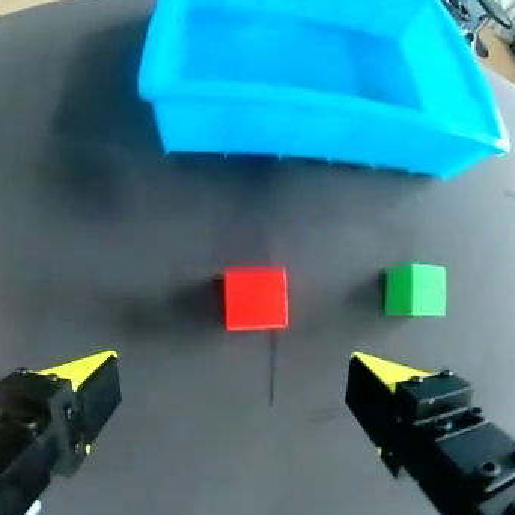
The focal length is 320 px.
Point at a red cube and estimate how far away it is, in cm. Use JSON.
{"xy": [255, 298], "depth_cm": 15.1}
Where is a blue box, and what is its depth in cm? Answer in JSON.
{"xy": [219, 127], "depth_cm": 16.2}
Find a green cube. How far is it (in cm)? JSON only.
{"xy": [414, 289], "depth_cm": 15.9}
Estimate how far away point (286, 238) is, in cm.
18.8
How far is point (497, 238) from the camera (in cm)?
20.8
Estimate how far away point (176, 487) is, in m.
0.151
